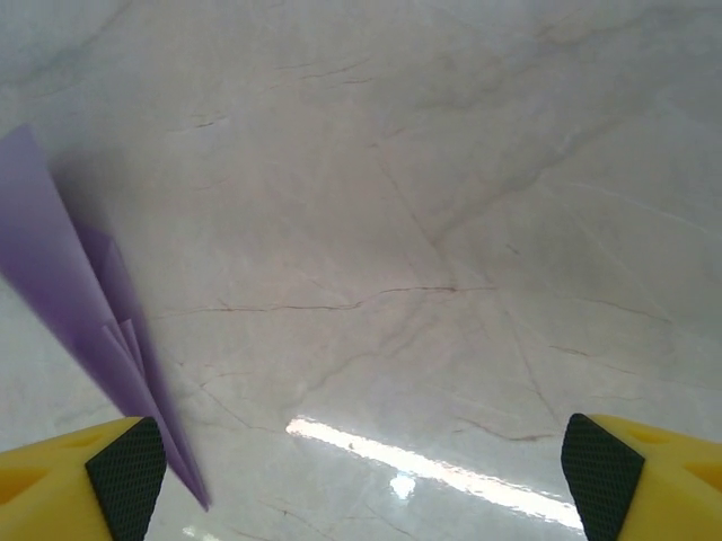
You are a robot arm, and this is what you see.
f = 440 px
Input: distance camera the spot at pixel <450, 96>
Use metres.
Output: 0.147 metres
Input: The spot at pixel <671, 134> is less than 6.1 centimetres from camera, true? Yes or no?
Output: No
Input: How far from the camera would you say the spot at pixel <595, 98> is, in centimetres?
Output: 13.0 centimetres
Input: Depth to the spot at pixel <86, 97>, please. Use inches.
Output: 8.7 inches
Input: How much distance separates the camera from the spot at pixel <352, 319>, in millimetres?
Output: 166 millimetres
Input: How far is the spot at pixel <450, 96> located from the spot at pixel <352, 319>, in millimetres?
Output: 85 millimetres
